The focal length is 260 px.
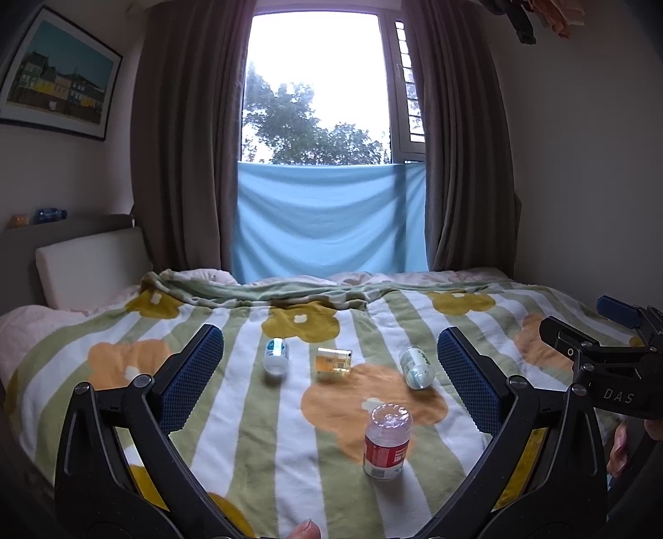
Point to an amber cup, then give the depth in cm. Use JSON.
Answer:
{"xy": [334, 364], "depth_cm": 53.6}

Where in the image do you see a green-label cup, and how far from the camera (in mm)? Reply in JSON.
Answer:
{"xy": [415, 367], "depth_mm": 458}

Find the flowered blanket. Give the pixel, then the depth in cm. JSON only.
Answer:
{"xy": [249, 415], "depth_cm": 40.3}

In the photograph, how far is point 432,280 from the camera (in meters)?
1.126

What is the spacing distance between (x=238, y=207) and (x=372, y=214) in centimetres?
72.6

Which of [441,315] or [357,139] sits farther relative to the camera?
[357,139]

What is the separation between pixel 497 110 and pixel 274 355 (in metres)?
1.666

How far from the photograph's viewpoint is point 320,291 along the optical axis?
914mm

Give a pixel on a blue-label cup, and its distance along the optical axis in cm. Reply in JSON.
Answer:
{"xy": [277, 355], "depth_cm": 54.0}

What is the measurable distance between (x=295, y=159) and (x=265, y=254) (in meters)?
0.543

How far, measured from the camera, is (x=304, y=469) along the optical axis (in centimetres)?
28.7

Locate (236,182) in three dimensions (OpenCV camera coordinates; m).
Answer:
(-0.468, -0.358, 1.174)

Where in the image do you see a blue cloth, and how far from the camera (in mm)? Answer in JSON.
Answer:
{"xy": [332, 220], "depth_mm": 1361}

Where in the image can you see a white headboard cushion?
(91, 265)

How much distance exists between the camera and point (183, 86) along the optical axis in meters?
0.937

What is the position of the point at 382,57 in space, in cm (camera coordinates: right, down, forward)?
(32.0, -123.7, 123.3)

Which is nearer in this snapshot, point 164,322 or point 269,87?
point 164,322

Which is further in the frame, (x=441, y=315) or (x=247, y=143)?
(x=247, y=143)

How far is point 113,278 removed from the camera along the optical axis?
77.4 cm

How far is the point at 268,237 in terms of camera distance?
1334 millimetres

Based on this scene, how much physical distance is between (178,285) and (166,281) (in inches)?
2.12

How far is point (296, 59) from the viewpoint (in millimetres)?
1190

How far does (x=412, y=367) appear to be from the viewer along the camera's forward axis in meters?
0.463
